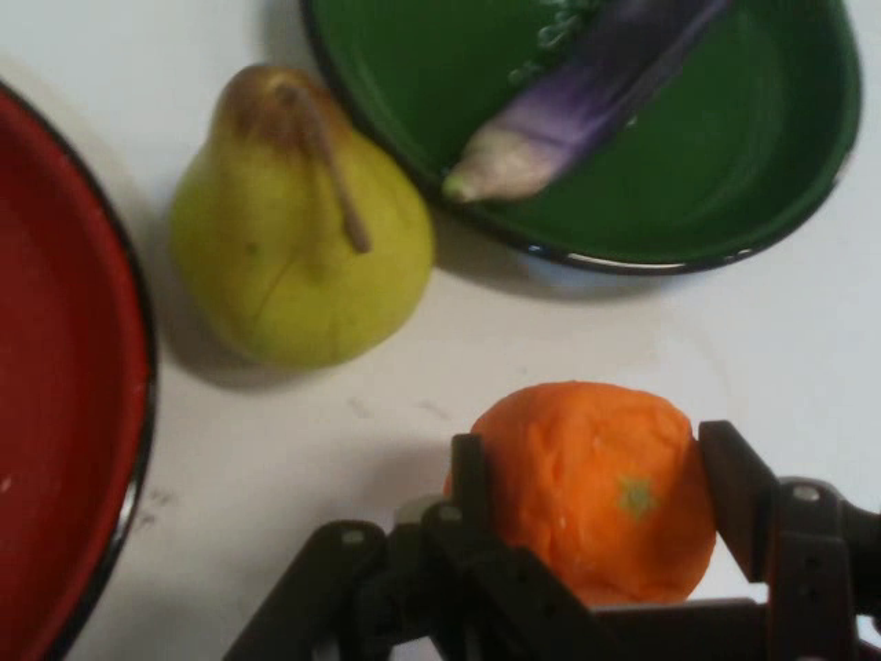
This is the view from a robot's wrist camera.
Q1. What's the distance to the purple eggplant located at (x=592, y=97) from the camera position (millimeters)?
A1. 284 millimeters.

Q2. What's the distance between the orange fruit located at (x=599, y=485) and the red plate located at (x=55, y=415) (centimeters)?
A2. 16.0 centimeters.

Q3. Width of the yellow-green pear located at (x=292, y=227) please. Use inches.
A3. 2.8 inches.

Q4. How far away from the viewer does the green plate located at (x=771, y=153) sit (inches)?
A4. 13.0 inches.

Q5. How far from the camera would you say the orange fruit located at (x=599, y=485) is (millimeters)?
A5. 160 millimeters.

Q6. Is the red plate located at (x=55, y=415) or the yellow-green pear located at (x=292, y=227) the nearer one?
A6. The yellow-green pear.

